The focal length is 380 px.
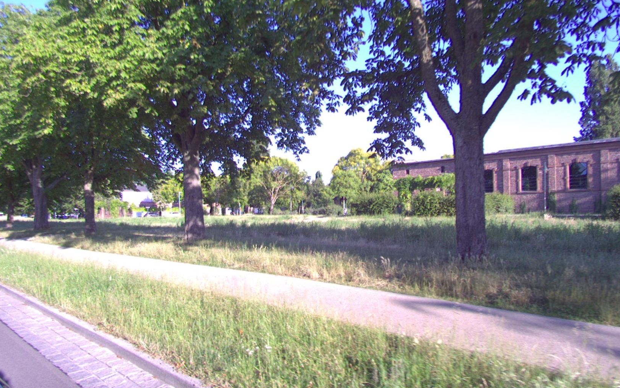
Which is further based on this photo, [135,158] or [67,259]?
[135,158]

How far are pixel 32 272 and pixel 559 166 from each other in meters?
43.8

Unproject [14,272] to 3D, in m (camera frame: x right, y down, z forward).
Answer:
(-6.09, 1.56, 7.69)

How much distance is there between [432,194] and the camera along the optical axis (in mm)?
31929

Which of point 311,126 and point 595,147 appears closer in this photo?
point 311,126

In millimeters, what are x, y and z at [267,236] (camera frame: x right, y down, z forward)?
(-1221, 1194, 10898)

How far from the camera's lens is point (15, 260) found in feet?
29.1

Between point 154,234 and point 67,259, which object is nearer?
point 67,259

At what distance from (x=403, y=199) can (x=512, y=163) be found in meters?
13.7

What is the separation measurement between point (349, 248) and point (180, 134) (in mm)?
9154

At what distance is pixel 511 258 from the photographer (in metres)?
6.36

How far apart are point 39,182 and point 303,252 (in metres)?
27.0

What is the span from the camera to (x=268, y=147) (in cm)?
1644

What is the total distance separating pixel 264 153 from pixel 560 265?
41.9 feet

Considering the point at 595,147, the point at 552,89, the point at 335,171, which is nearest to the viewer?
the point at 552,89

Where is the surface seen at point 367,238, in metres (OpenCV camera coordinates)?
(1.53, 1.17, 10.14)

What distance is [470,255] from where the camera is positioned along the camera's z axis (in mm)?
6708

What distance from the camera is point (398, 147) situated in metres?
10.7

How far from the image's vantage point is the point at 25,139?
62.0ft

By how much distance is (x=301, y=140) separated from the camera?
1617cm

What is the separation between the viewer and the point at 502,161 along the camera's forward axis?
41885 mm

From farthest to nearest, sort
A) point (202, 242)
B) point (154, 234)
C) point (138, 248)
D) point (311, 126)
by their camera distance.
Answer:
point (311, 126) → point (154, 234) → point (138, 248) → point (202, 242)

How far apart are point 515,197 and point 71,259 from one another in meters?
42.5
